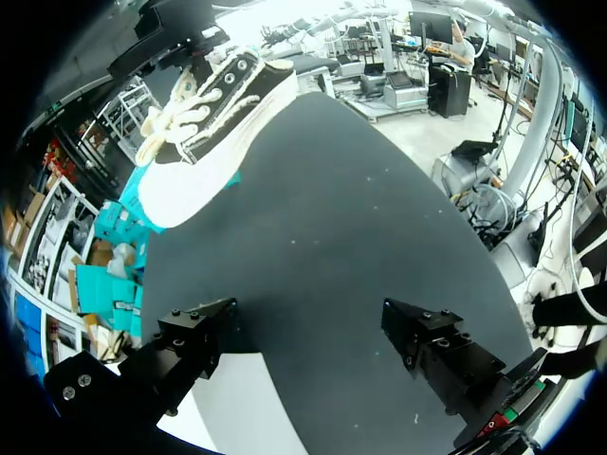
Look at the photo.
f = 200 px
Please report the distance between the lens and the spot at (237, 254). about 32.8 cm
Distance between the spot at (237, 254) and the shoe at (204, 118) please about 24.2 cm
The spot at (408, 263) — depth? about 24.7 cm
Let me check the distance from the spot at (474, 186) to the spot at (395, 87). about 136.3 cm
